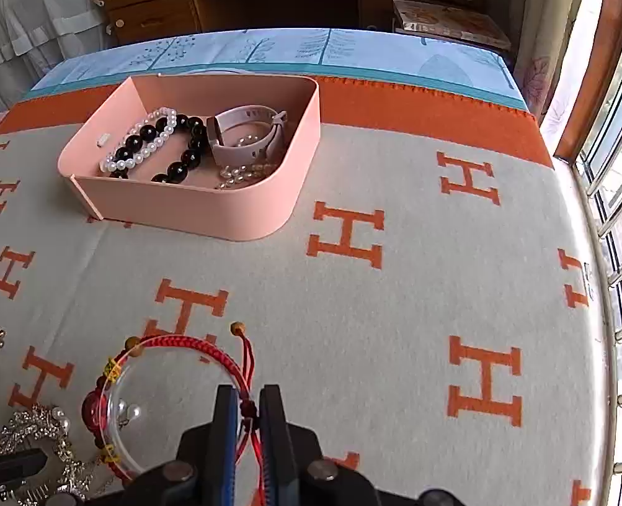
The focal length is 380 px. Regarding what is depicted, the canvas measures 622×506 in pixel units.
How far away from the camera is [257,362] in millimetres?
193

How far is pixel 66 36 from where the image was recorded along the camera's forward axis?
3.192ft

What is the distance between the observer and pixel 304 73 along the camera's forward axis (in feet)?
1.169

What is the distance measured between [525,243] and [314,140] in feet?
0.547

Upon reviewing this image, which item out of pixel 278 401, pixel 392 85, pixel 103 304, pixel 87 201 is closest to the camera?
pixel 278 401

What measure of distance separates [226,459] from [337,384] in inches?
4.62

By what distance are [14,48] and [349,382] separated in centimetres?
160.9

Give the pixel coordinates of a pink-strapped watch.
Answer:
(245, 136)

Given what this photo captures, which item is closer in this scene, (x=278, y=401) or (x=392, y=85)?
(x=278, y=401)

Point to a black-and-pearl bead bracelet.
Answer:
(152, 142)

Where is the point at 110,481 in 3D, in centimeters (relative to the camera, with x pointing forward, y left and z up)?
(15.4, 10.3, -12.1)

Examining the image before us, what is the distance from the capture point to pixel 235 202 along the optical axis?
206 millimetres

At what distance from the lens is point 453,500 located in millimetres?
61

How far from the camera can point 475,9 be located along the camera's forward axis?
808 millimetres

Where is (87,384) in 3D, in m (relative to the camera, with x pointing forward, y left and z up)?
(0.186, 0.131, -0.076)

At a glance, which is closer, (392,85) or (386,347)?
(386,347)

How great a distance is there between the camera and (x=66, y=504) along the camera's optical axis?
5.0 centimetres

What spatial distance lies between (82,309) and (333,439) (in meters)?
0.177

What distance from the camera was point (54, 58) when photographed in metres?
1.042
